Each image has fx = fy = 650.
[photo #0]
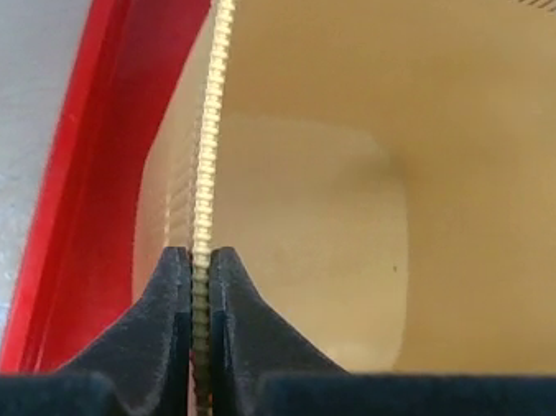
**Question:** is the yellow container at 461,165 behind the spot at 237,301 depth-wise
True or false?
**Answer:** True.

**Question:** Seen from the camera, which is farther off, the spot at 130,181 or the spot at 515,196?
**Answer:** spot at 130,181

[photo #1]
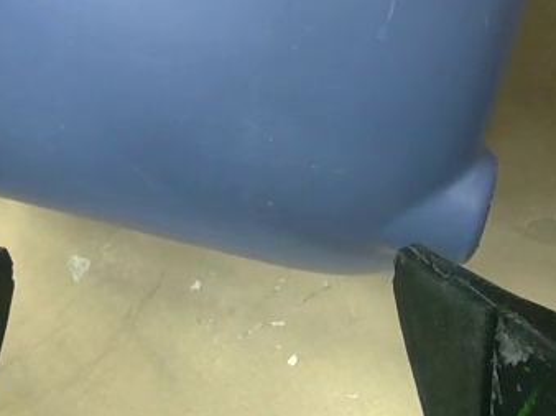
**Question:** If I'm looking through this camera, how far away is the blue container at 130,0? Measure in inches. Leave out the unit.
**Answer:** 6.2

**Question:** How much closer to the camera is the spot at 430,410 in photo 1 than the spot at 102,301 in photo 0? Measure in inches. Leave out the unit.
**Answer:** 12.1

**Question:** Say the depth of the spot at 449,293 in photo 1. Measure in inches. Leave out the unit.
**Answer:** 4.7

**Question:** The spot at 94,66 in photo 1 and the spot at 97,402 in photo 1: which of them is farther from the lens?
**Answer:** spot at 97,402 in photo 1

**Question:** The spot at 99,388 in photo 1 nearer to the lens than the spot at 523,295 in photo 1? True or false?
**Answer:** False.

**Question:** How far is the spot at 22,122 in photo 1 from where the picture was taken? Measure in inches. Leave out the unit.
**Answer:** 7.2

